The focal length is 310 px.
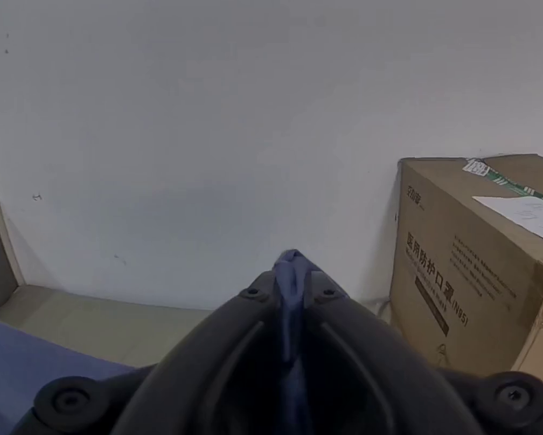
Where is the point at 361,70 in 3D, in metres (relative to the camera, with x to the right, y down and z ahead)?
(0.241, -0.387, 0.727)

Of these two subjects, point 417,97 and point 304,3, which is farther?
point 417,97

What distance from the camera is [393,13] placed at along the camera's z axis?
2.141ft

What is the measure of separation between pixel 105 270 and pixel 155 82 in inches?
27.52

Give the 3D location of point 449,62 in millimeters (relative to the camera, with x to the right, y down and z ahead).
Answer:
(514, -421, 695)

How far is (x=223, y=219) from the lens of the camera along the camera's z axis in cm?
92.2

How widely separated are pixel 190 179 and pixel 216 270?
31.3 centimetres

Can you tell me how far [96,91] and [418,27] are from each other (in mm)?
971

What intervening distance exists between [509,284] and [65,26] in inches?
50.10

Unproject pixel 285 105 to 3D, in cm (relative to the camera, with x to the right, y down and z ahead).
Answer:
(3.7, -29.6, 77.9)

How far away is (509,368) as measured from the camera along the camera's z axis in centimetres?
35.3

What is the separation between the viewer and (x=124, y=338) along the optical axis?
876 mm

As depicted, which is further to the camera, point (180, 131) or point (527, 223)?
point (180, 131)

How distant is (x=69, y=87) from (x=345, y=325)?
104.7cm

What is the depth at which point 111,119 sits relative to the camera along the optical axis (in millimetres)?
813

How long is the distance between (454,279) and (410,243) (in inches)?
9.87

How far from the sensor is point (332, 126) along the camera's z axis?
2.612 feet

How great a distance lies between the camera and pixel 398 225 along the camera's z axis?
2.942ft

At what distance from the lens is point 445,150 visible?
0.81 metres

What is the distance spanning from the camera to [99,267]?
40.66 inches

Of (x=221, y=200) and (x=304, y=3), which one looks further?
(x=221, y=200)
